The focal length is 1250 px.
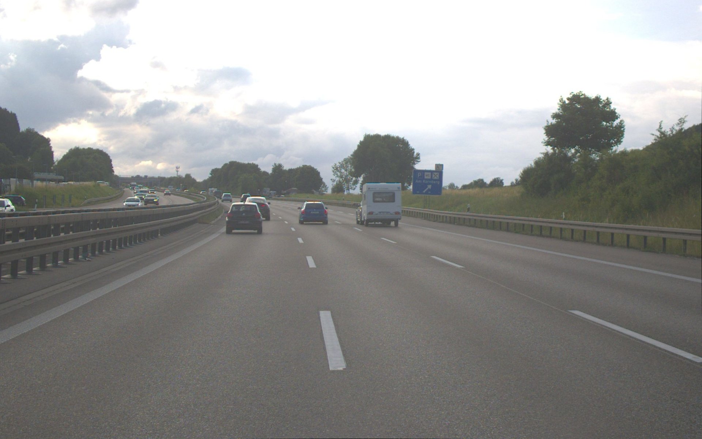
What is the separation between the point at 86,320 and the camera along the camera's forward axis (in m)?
15.6

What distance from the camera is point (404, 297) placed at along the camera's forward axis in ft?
63.1

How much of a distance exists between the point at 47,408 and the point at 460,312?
8.85 m

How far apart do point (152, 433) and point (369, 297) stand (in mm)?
11171

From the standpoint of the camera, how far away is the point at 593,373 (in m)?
11.1

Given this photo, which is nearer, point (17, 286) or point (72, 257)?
point (17, 286)

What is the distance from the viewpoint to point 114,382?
10.3 meters

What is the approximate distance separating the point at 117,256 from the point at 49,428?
2252 cm

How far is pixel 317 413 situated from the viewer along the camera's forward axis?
29.1ft

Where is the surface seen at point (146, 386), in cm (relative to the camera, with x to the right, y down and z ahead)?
(-165, 138, 1021)

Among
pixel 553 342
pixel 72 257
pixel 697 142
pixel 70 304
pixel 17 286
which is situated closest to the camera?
pixel 553 342

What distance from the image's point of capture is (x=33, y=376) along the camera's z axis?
421 inches

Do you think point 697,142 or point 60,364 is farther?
point 697,142

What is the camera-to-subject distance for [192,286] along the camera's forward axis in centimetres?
2156

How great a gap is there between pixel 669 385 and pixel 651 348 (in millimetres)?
2626

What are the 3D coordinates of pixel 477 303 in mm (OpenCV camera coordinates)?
(1898, 1295, 18473)

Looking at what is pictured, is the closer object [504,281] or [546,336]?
[546,336]

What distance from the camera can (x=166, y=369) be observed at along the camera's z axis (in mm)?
11189

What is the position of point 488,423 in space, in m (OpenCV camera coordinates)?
(0.96, 1.42, 8.59)

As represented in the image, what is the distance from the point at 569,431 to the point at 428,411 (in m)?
1.14

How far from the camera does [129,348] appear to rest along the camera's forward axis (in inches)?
504

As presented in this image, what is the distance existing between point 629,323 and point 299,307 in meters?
4.63

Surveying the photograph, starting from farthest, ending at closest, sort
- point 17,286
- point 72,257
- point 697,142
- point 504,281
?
point 697,142
point 72,257
point 504,281
point 17,286
